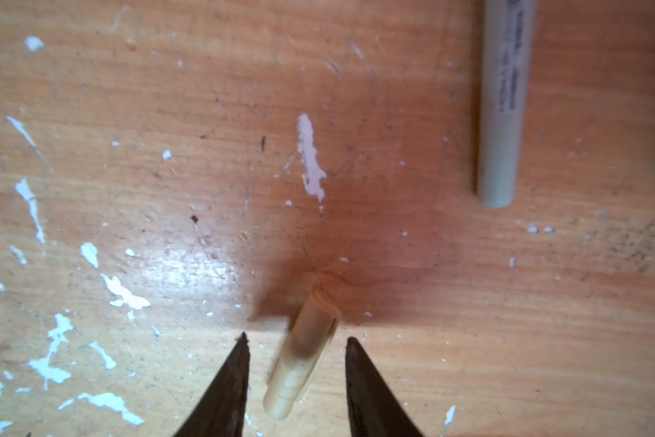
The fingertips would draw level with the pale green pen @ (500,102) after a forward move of 1.8 centimetres.
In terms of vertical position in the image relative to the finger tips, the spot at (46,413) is further down.
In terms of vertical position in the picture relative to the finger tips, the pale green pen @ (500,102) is further up.
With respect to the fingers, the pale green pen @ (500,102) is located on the right.
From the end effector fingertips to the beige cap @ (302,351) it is 0.3 centimetres.
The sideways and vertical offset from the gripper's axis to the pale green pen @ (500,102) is 6.3 centimetres right and 8.2 centimetres up.
